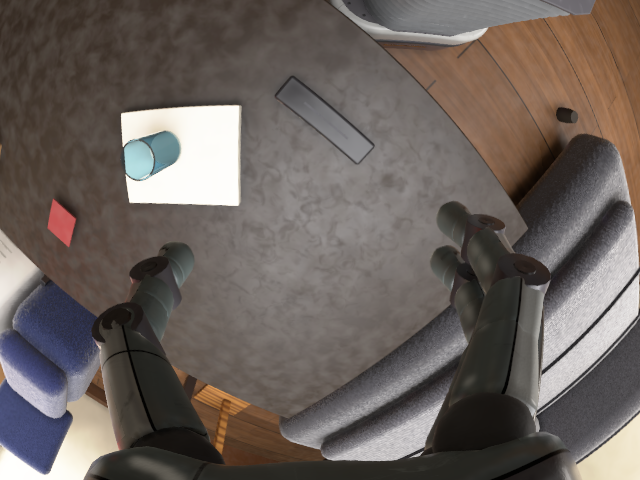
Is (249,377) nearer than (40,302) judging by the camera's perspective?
Yes

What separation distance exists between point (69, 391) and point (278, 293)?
1400 millimetres

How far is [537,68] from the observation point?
80.2 cm

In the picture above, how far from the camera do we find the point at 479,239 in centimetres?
9.0

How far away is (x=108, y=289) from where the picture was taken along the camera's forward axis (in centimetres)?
64.1

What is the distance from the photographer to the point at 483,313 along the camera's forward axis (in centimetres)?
6.1

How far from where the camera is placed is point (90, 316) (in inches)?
43.03

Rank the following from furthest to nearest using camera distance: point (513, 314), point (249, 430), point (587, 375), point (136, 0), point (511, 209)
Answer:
point (249, 430) → point (587, 375) → point (511, 209) → point (136, 0) → point (513, 314)

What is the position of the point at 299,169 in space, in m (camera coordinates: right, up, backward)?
(-0.038, 0.132, -0.529)

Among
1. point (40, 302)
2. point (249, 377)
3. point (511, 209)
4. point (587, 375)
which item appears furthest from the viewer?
point (587, 375)

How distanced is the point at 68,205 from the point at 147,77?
386 mm

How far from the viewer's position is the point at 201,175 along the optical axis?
1.652 feet

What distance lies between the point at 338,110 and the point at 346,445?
137.4cm

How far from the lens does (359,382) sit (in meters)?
1.12

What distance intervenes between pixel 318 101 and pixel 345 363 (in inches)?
26.92

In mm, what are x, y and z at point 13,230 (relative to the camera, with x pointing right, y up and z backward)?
(-963, 30, -539)

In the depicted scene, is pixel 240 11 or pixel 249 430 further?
pixel 249 430

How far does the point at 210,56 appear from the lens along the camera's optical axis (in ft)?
1.38

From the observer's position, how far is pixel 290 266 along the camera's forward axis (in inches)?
24.59

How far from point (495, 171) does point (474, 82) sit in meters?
0.37

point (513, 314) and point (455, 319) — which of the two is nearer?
point (513, 314)

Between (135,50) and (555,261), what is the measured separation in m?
1.38

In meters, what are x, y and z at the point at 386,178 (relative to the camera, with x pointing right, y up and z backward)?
(0.129, 0.120, -0.543)
